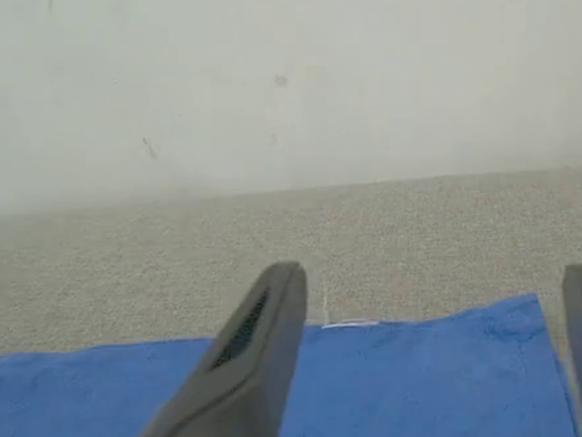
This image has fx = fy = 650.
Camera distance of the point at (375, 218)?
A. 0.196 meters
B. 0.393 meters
B.
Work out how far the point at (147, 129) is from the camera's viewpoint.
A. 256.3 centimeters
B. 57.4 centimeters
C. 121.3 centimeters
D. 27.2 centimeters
B.
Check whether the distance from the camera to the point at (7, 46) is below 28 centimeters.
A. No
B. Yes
A.
